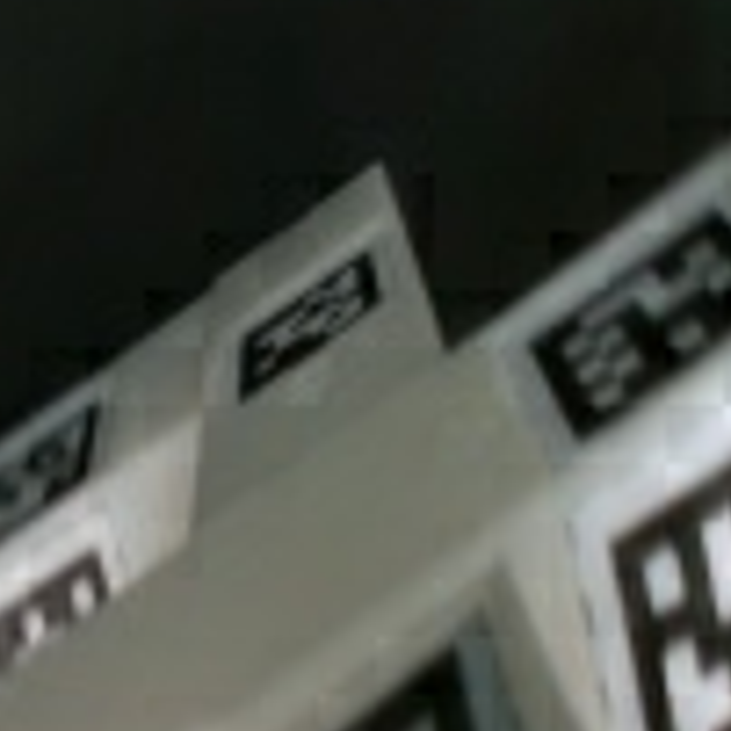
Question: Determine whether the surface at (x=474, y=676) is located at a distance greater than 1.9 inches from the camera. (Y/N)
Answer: Y

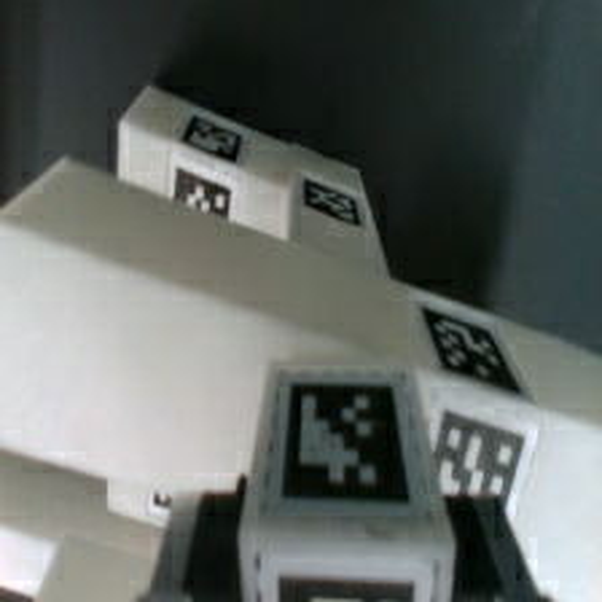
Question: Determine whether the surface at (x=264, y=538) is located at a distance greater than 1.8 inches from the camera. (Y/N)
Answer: Y

